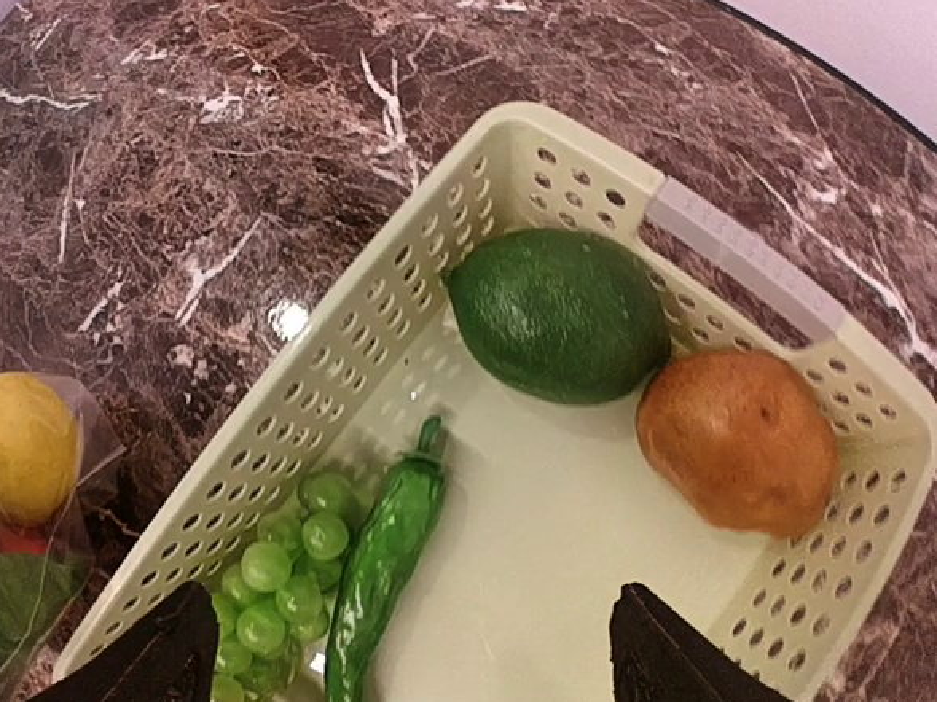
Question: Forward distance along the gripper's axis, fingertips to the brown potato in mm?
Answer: It's 75 mm.

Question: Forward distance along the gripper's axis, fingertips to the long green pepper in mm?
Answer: It's 88 mm.

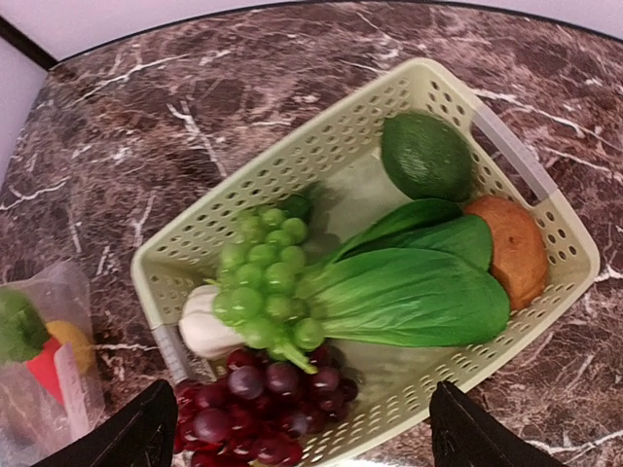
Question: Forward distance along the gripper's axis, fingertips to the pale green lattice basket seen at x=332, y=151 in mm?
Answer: It's 216 mm.

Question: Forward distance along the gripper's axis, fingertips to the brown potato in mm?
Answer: It's 106 mm.

